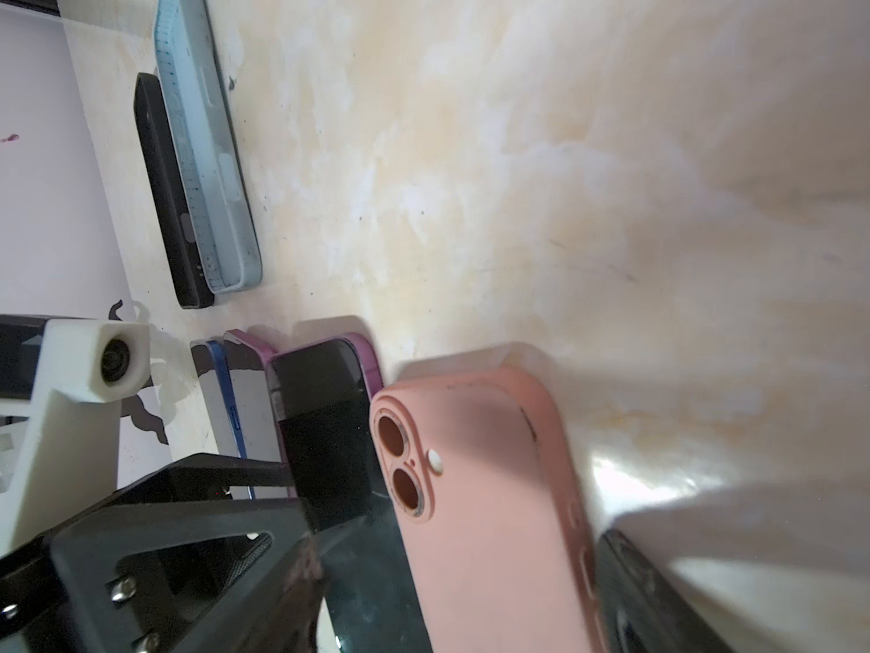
The black case at pixel [193, 294] sits 29.6 cm from the gripper's fingertips.
Compared with the fingertips, the pink phone case at pixel [468, 434] sits off to the side by 0.4 cm to the right.
Along the tool axis, the pink phone case at pixel [468, 434] sits beyond the tool tip by 2.3 cm.
Measured in the wrist cam image, the pink phone case at pixel [468, 434]'s vertical distance from the end effector's aim line is 1.5 cm up.
